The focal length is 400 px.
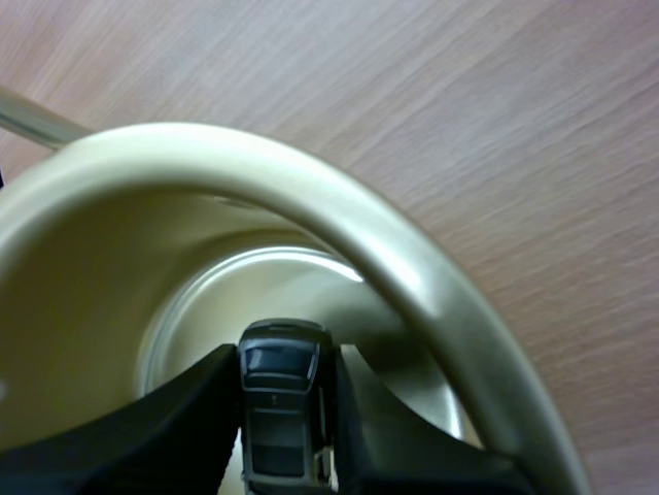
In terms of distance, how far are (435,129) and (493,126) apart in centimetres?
1.7

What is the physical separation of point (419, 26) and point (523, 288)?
84mm

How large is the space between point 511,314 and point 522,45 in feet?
0.24

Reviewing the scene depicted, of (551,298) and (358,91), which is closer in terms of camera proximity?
(551,298)

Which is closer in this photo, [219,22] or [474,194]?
[474,194]

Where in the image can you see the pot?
[407, 270]

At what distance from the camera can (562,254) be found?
10.5 centimetres

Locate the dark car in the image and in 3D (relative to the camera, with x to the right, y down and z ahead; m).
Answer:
(280,414), at (-0.013, 0.041, 0.101)

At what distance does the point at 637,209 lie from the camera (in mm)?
96

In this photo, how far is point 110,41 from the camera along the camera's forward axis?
197 millimetres

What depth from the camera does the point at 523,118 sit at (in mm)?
109

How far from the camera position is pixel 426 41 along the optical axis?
0.12m

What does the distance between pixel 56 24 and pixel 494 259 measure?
0.866 ft

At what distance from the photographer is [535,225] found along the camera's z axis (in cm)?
10.9

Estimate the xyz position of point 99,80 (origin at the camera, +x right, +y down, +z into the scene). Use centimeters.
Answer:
(-12.0, -8.8, 20.4)

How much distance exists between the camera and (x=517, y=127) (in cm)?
11.0

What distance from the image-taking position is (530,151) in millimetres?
109

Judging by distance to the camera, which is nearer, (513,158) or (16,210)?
(16,210)

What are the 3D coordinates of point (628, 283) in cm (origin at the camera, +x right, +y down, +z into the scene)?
(7.3, 0.8, 9.8)

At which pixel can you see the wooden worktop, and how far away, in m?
(484, 114), 0.115 m
